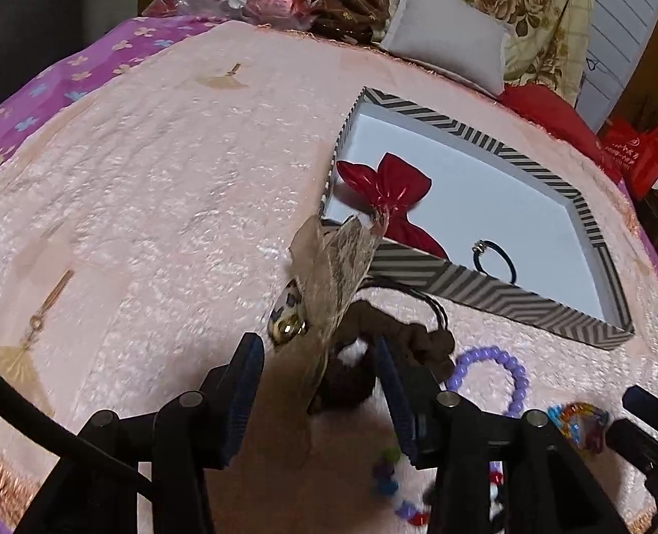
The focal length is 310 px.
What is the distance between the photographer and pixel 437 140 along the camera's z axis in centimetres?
32.8

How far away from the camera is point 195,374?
0.139 meters

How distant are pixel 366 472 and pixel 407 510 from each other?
3.3 cm

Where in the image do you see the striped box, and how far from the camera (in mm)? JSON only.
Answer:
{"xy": [488, 286], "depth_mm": 178}

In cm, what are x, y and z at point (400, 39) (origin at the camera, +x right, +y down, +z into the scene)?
(20.9, -64.6, 69.3)

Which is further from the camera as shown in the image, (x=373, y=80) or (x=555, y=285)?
(x=373, y=80)

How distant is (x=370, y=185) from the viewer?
0.213 meters

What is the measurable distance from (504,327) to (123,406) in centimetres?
24.8

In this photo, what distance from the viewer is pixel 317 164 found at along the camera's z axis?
256 mm

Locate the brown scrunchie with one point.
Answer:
(362, 356)

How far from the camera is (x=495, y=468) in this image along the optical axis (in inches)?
5.31

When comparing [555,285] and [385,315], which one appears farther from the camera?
[555,285]

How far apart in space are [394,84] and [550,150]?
13.77 inches

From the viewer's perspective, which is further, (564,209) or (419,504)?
(564,209)

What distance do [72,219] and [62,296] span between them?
0.216 feet

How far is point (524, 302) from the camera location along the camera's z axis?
18.3cm

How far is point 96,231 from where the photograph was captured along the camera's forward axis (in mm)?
168

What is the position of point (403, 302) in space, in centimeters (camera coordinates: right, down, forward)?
(4.8, 2.3, 19.3)

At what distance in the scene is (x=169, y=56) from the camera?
1.127 feet
